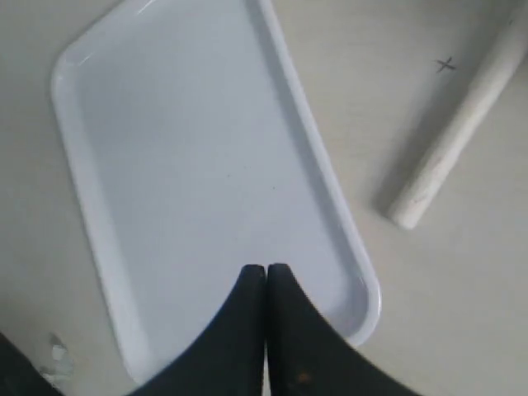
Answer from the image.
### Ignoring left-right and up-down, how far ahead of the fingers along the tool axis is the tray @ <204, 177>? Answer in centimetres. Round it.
approx. 15 centimetres

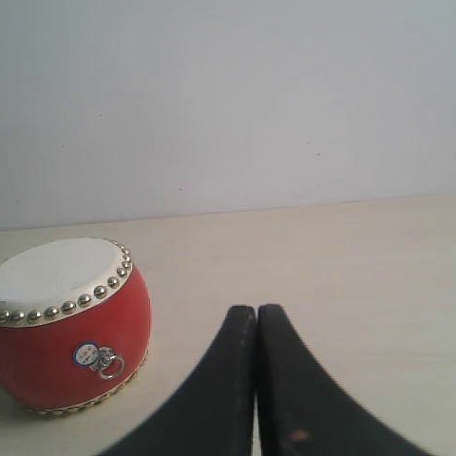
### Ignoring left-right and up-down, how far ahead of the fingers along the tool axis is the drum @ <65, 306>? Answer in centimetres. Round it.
approx. 20 centimetres

